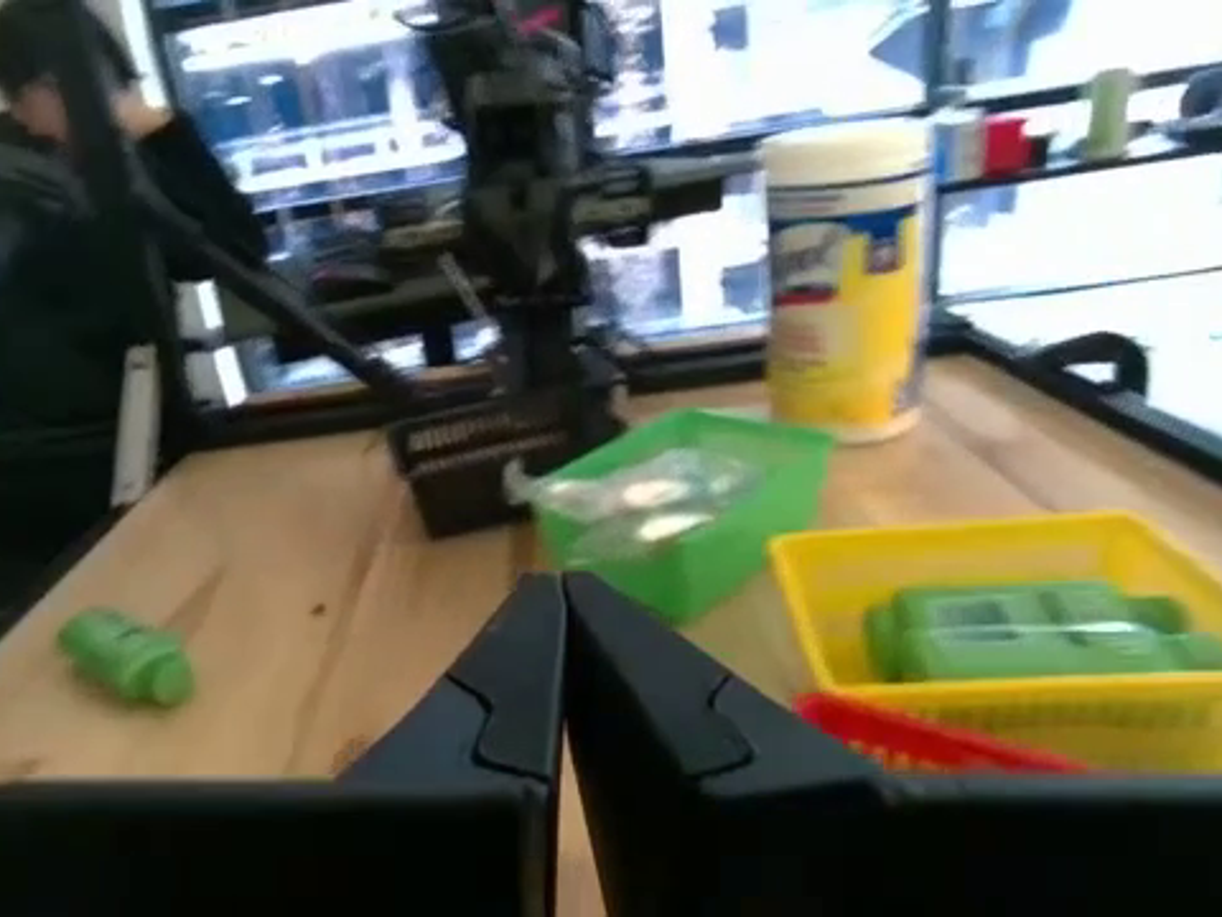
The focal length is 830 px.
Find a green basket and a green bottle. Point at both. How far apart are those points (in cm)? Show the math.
Green basket: at (698, 569), depth ≈ 41.4 cm
Green bottle: at (128, 653), depth ≈ 43.1 cm
Difference across the image ≈ 29.7 cm
Depth difference = 43.1 − 41.4 = 1.7 cm
Distance = √(difference across the image² + depth difference²) = √(29.7² + 1.7²) = 29.7 cm
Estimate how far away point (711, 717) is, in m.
0.066
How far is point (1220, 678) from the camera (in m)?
0.256
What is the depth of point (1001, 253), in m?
3.472
